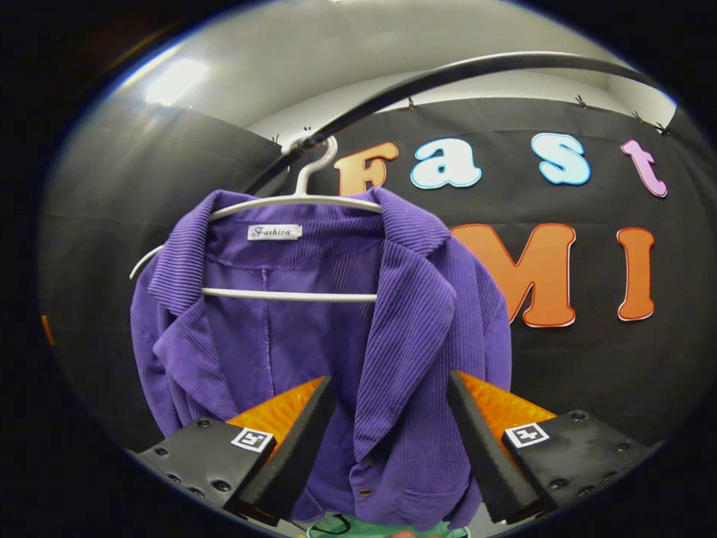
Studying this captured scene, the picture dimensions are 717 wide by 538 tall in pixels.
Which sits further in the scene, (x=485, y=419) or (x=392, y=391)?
(x=392, y=391)

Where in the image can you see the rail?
(444,75)

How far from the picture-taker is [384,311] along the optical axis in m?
0.179

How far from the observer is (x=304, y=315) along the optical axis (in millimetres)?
232

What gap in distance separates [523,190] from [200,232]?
2.491 ft

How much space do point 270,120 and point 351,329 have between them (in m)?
2.700

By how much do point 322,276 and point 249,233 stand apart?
89mm

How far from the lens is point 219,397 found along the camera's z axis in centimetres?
15.8

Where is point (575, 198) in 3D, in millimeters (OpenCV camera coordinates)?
(612, -242, 445)

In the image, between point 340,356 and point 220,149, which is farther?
point 220,149

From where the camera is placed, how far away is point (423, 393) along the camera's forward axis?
0.165 meters

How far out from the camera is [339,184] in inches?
37.59

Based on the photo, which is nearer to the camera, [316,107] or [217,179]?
[217,179]

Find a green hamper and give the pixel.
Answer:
[385,529]

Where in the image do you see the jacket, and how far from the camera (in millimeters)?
[325, 336], 234 millimeters

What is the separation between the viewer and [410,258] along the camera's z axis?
18.2 cm

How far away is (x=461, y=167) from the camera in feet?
2.206

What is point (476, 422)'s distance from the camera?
0.075m

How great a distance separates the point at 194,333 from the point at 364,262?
0.177 meters

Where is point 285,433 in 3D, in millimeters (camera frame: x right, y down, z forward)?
(-34, 78, 75)
